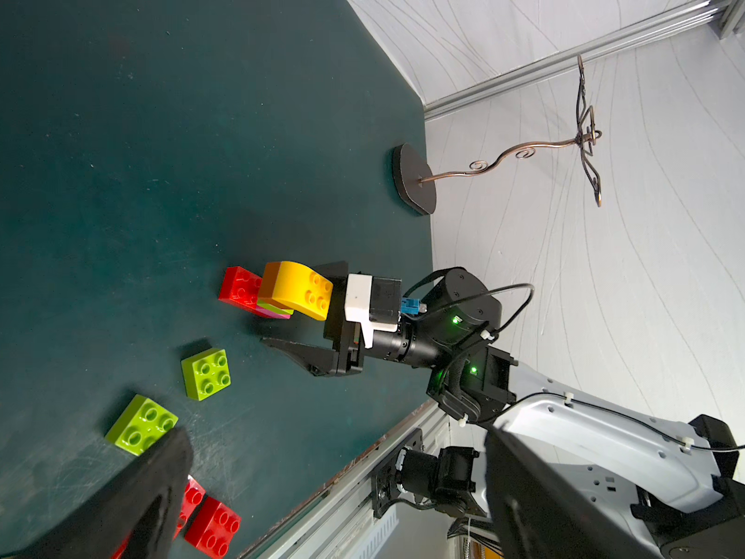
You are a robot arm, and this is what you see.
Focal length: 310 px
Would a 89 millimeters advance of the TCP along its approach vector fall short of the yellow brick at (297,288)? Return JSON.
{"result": true}
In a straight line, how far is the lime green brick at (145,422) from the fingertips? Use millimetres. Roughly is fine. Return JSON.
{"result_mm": 199}
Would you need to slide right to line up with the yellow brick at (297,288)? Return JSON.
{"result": false}
